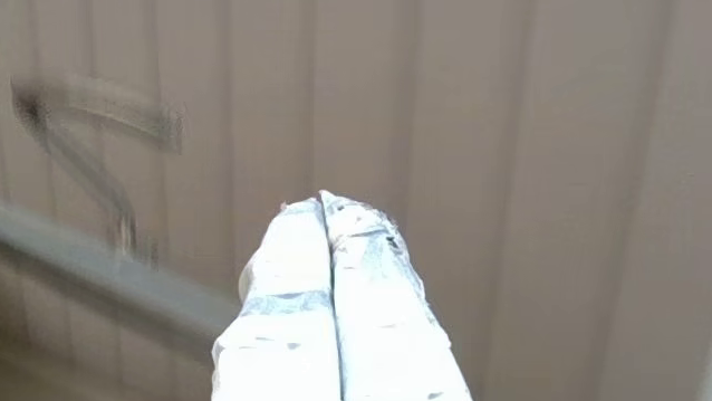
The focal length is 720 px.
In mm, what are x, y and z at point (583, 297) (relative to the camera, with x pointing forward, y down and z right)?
(469, 62, 141)

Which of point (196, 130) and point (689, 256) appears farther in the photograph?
point (196, 130)

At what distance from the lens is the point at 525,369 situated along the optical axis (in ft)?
1.636

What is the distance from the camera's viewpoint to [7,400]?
2.330 ft

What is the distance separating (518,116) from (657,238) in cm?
10.9

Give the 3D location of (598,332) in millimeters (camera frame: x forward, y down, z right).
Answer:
(470, 85, 152)

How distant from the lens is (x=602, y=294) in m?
0.464

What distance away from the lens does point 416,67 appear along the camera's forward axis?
1.580ft

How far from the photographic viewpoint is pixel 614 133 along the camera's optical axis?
0.439 metres

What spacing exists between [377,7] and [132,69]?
0.745 feet

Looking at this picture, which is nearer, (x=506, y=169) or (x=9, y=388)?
(x=506, y=169)

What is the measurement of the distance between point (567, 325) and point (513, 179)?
10.2 cm

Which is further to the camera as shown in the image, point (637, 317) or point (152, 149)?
point (152, 149)

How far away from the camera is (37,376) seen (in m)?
0.743

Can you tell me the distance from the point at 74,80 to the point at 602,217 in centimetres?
45.1

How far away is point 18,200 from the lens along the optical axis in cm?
69.9

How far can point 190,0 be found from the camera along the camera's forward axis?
54.9 cm

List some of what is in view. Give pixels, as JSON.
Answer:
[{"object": "lid", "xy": [76, 271]}]
